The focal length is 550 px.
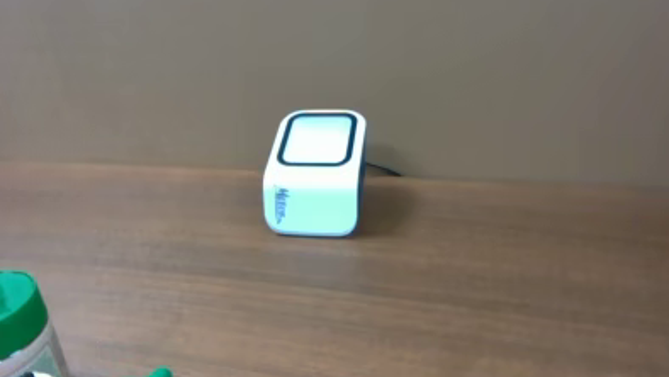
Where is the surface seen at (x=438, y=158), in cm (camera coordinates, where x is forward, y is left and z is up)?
(62.9, -11.7, 3.3)

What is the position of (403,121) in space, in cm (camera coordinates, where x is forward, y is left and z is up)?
(61.9, -7.5, 7.4)

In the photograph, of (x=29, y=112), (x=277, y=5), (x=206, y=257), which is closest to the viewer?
(x=206, y=257)

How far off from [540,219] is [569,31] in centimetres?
18.3

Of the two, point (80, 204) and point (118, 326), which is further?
point (80, 204)

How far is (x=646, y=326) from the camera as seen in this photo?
38.7cm

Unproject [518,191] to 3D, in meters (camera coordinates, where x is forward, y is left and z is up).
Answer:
(0.596, -0.195, -0.003)

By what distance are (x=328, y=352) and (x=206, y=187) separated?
0.325 meters

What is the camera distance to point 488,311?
409mm

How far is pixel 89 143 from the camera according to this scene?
0.731 metres

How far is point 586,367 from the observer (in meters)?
0.354

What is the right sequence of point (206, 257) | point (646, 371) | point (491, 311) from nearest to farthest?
point (646, 371) < point (491, 311) < point (206, 257)

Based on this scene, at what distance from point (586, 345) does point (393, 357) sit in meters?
0.130

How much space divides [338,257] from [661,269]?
262 millimetres

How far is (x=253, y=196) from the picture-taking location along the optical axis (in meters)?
0.616

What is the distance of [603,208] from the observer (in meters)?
0.551

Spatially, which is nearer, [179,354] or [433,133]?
[179,354]

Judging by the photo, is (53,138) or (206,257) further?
(53,138)

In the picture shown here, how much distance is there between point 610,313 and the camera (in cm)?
40.2

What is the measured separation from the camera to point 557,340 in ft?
1.242

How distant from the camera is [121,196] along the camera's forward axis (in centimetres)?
63.5

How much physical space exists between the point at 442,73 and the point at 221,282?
31.5 centimetres

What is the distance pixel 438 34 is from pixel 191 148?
33.2 centimetres
